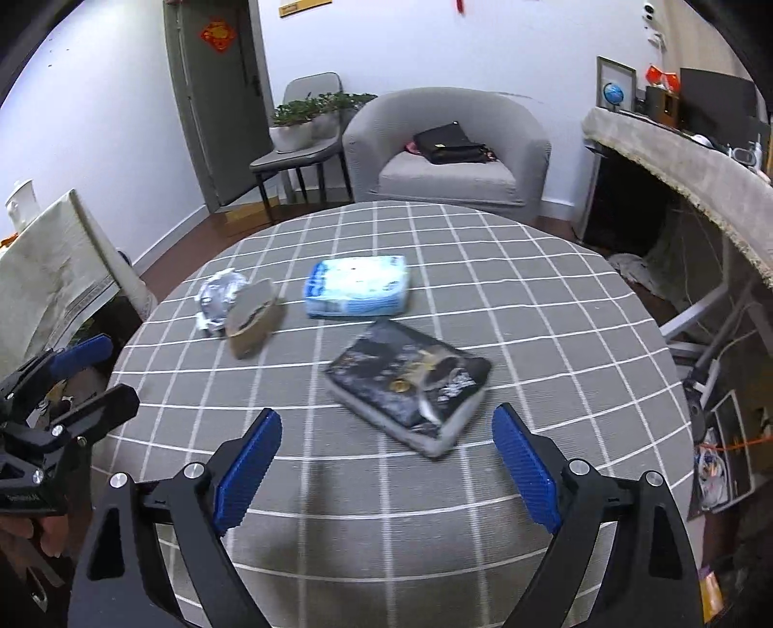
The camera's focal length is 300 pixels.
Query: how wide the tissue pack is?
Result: About 3.1 in
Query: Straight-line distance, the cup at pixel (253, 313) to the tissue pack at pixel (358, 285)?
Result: About 3.1 in
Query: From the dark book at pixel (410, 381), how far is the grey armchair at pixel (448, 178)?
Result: About 37.0 in
